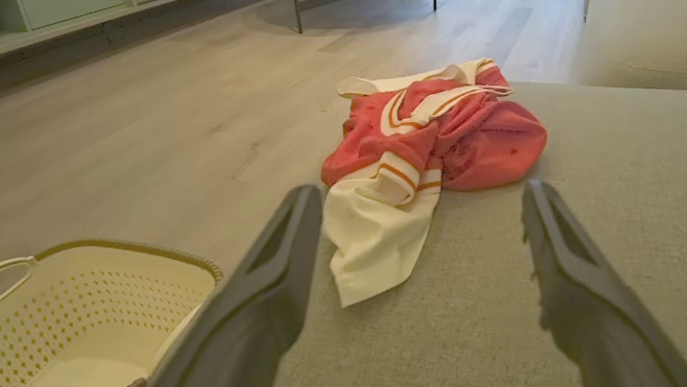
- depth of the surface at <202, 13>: 273 cm
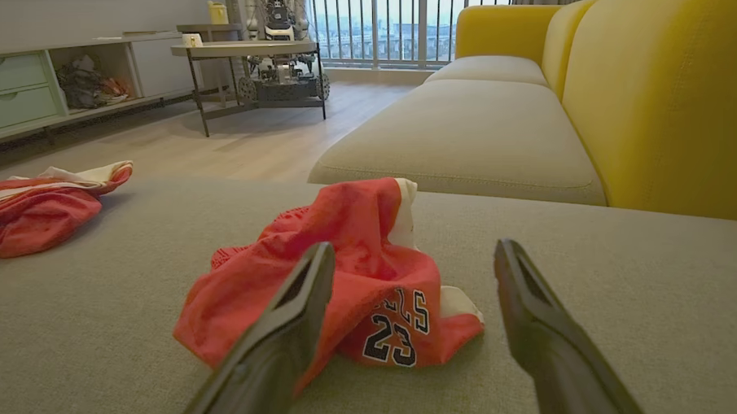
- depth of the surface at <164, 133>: 244 cm
